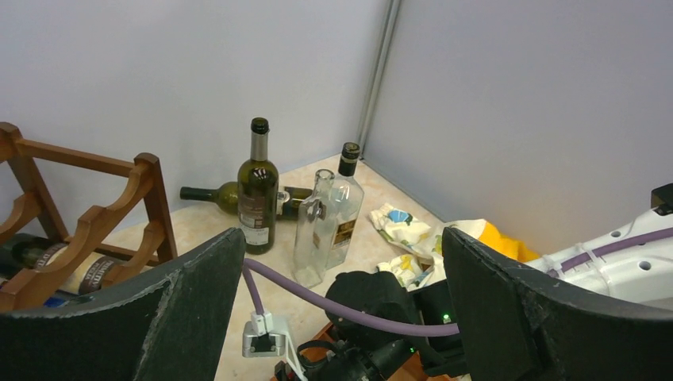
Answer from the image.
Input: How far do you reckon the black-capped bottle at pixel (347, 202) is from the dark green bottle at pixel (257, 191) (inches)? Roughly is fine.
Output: A string stretched from the black-capped bottle at pixel (347, 202) to the dark green bottle at pixel (257, 191) would measure 6 in.
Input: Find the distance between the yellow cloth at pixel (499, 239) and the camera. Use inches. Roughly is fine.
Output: The camera sees the yellow cloth at pixel (499, 239) at a depth of 29 in.
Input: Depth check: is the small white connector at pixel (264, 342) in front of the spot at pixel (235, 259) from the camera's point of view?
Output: no
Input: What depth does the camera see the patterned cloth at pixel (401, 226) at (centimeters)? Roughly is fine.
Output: Along the camera's viewing axis, the patterned cloth at pixel (401, 226) is 82 cm out.
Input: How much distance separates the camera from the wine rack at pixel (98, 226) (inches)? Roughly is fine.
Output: The wine rack at pixel (98, 226) appears at a camera distance of 15 in.
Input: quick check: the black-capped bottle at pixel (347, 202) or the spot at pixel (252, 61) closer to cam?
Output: Between the black-capped bottle at pixel (347, 202) and the spot at pixel (252, 61), the one that comes first in depth is the black-capped bottle at pixel (347, 202).
